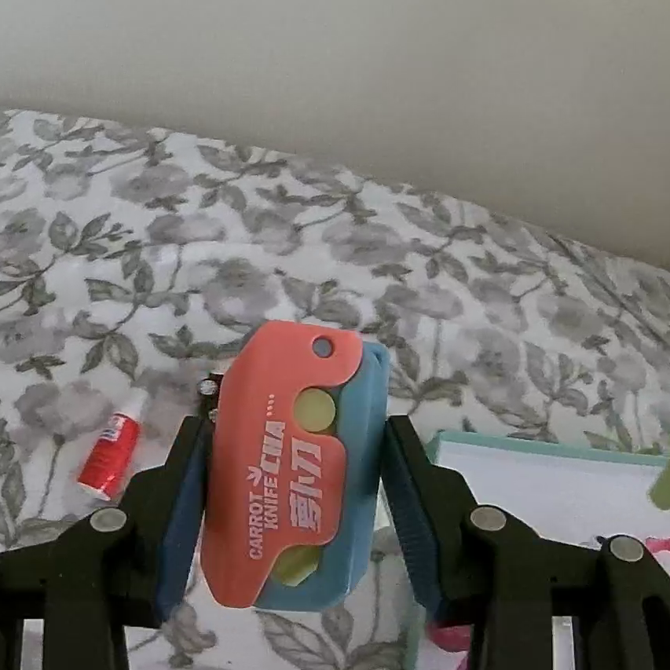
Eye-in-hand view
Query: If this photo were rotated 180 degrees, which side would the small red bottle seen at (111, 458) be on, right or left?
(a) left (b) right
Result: b
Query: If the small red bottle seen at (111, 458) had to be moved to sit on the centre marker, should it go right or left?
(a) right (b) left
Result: a
